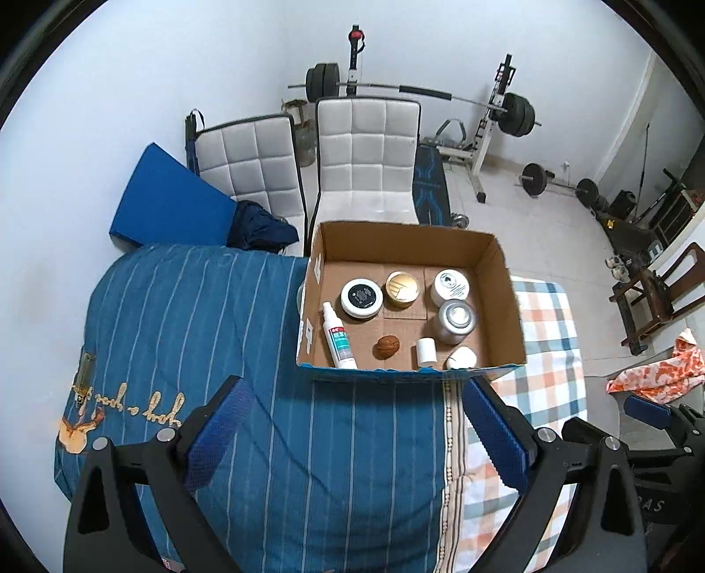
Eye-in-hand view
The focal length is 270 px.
Question: Which image half, left or right, should the arm drop a lid in so it is on the other side from the loaded barbell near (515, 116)?
Answer: Left.

Question: Suppose the frame were flipped horizontally; would the loaded barbell then be leftward of the gold-lidded jar?
Answer: Yes.

Question: To touch the gold-lidded jar, would the camera have to travel farther than the loaded barbell is from it?
Answer: No.

Question: If a ripple spread out evenly in all directions from the camera, which object would it pass second, the gold-lidded jar or the loaded barbell?
Answer: The loaded barbell.

